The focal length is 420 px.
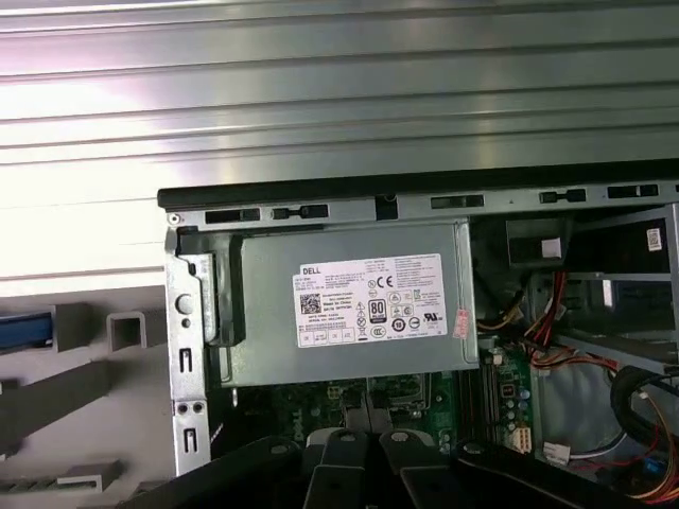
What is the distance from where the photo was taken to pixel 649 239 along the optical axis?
0.24 meters

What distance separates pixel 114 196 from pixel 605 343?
41.0cm

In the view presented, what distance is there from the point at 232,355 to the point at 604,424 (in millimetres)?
340

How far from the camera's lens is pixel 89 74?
374 mm

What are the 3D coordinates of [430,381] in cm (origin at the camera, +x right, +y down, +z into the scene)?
(7.6, 10.1, 34.8)

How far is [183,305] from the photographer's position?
201 millimetres

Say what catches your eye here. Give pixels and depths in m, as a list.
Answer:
- blue strip (22, 330): 0.295 m

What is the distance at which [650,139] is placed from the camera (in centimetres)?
38.3

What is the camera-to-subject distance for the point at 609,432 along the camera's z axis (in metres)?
0.36

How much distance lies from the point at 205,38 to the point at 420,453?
39.5 centimetres

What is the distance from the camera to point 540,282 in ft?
1.17

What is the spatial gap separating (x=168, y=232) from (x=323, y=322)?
0.09 metres

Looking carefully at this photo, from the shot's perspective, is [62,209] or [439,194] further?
[62,209]

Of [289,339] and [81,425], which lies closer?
[289,339]

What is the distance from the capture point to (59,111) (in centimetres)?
37.3

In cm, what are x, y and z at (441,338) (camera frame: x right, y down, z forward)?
(5.3, 4.1, 21.6)

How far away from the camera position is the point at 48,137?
0.37 m

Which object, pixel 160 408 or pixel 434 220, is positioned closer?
pixel 434 220
